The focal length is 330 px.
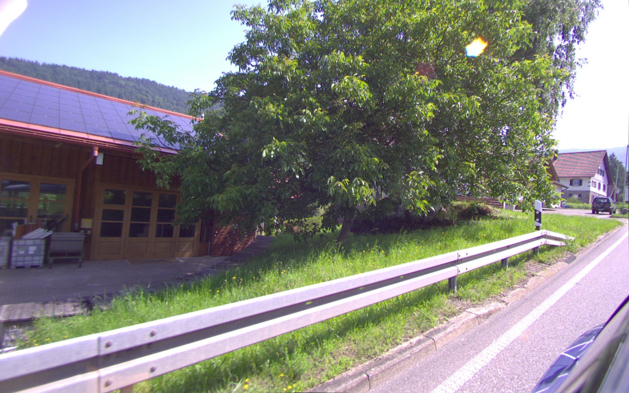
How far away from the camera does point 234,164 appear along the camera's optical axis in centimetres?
969

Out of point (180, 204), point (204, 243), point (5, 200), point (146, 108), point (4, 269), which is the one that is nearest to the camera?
point (146, 108)

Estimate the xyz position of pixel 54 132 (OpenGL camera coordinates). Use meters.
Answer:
(-8.71, 2.00, -11.10)

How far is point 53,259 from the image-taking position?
14359mm

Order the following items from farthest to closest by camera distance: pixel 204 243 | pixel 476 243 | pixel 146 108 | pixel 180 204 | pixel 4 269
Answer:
pixel 204 243 > pixel 4 269 > pixel 180 204 > pixel 146 108 > pixel 476 243

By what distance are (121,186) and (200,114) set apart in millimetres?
9655

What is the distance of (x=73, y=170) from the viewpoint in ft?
48.4

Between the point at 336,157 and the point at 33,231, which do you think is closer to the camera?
the point at 336,157

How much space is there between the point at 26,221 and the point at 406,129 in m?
14.7

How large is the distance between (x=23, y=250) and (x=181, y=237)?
9.77 metres

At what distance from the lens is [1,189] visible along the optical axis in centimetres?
1328

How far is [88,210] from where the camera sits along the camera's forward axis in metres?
15.2

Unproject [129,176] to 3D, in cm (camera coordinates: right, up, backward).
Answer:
(-902, 78, -1621)

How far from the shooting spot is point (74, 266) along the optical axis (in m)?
14.0

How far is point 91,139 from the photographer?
38.6ft

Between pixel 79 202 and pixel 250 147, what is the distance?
10.8 m

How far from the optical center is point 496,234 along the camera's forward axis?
9.57 metres

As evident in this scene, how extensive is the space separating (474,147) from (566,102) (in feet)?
24.0

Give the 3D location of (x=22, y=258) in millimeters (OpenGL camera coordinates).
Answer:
(-11254, -2483, -12727)

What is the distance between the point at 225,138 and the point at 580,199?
69.6 meters

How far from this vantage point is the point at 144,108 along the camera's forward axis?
27.5ft

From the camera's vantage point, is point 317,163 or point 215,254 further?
point 215,254

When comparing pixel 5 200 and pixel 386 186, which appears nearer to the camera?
pixel 386 186
